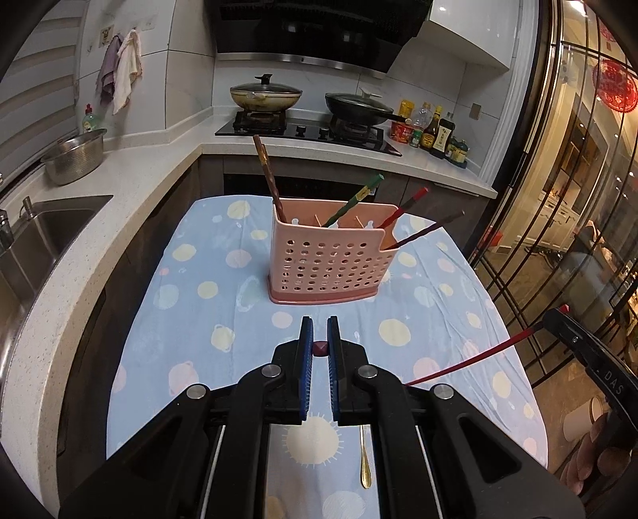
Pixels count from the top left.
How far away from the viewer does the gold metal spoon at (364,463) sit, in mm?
208
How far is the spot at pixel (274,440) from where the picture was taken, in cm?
21.8
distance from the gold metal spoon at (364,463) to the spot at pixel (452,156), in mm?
1391
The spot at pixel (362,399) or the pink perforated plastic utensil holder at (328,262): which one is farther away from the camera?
pink perforated plastic utensil holder at (328,262)
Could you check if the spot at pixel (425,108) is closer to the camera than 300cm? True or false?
True.
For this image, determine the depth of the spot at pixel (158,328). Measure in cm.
28.4
